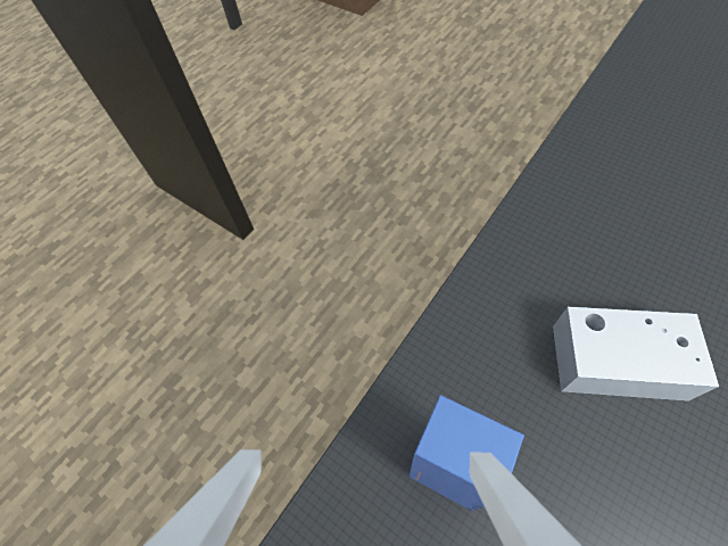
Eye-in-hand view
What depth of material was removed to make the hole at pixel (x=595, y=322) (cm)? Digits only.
3
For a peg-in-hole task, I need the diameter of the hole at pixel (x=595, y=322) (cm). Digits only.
2
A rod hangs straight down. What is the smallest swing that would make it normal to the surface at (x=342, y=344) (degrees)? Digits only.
0
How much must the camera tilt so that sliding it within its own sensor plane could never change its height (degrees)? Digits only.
31
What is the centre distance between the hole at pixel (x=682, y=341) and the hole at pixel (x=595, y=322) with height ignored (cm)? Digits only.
9
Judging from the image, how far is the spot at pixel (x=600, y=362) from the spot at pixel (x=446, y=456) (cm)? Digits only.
22
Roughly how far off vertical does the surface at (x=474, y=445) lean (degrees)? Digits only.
90
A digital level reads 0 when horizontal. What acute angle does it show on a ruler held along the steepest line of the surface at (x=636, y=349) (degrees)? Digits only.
0
